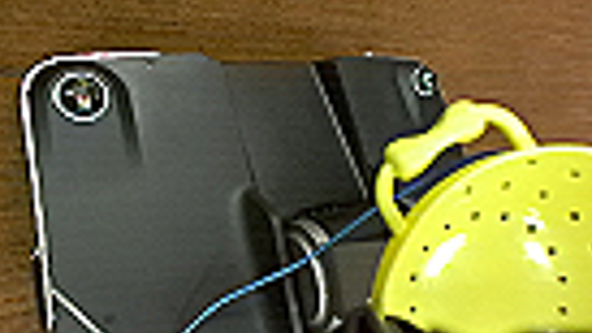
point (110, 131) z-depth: 17.0 inches
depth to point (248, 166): 19.0 inches
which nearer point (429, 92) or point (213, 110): Point (213, 110)
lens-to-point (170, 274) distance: 16.3 inches
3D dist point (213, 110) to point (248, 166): 3.3 inches
